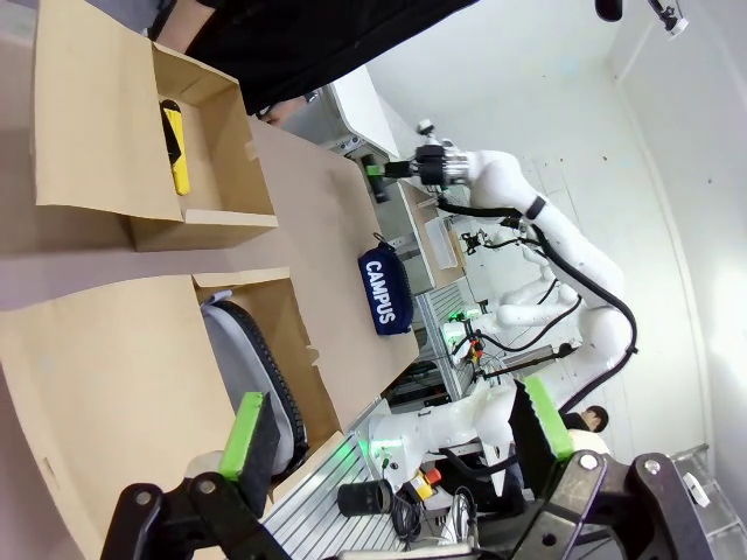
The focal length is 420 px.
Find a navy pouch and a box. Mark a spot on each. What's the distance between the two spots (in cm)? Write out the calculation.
Navy pouch: at (382, 268), depth ≈ 102.1 cm
Box: at (102, 76), depth ≈ 29.7 cm
Gap across the image ≈ 30.8 cm
Depth gap = 102.1 − 29.7 = 72.4 cm
Total distance = √(gap across the image² + depth gap²) = √(30.8² + 72.4²) = 78.7 cm
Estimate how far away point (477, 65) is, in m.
2.76
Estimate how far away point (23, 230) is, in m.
0.29
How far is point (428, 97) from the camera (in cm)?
309.4
